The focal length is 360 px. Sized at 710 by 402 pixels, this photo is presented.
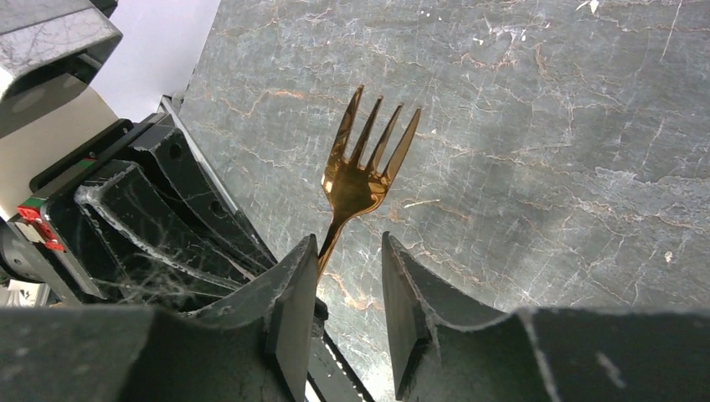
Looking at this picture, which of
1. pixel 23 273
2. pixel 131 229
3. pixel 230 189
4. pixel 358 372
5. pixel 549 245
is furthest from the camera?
pixel 230 189

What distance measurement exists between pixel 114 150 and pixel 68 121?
0.02 meters

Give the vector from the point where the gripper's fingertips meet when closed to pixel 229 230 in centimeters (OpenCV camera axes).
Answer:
(-5.7, -0.3, 2.3)

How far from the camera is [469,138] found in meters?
0.27

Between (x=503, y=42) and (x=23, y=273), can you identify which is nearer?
(x=23, y=273)

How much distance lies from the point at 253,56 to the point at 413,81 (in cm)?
26.9

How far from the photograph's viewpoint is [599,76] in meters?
0.22

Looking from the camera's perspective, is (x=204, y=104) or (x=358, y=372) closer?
(x=358, y=372)

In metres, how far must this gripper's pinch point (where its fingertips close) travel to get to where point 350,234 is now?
0.19

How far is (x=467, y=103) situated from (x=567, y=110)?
0.229 ft

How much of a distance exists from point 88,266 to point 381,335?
232mm

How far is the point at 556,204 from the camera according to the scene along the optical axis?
0.23 meters

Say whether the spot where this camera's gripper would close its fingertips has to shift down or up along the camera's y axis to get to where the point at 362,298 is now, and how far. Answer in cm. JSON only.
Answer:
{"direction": "down", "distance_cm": 7.0}

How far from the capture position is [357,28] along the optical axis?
361 millimetres

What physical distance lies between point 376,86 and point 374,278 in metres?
0.18

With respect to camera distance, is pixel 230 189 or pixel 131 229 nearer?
pixel 131 229

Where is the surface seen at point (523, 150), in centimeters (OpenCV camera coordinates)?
(11.7, -3.6, 24.7)

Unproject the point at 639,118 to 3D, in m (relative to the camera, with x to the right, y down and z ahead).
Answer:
(0.165, -0.048, 0.207)

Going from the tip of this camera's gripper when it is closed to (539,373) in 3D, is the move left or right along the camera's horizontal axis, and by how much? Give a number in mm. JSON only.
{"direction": "right", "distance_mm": 18}

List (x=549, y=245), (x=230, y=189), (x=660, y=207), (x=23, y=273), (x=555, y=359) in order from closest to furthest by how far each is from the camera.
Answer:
(x=555, y=359) < (x=23, y=273) < (x=660, y=207) < (x=549, y=245) < (x=230, y=189)

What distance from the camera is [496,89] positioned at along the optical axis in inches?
10.35

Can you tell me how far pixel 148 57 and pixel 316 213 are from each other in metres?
0.48

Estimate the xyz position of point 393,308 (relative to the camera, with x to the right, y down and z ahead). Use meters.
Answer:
(0.012, 0.031, 0.104)

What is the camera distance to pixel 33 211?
11.7 cm

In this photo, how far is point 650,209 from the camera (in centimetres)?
20.0

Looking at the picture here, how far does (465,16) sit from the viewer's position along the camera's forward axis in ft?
0.93

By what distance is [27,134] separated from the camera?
12.3cm
